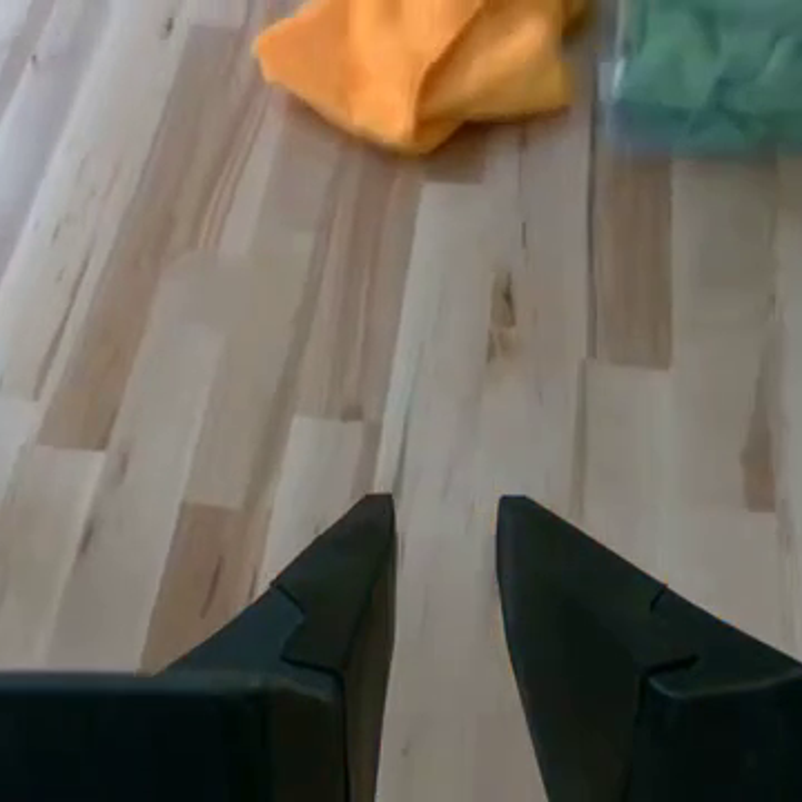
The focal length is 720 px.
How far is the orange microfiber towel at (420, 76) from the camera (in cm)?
40.2
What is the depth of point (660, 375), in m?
0.34
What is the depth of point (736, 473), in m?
0.32
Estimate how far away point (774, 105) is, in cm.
35.7
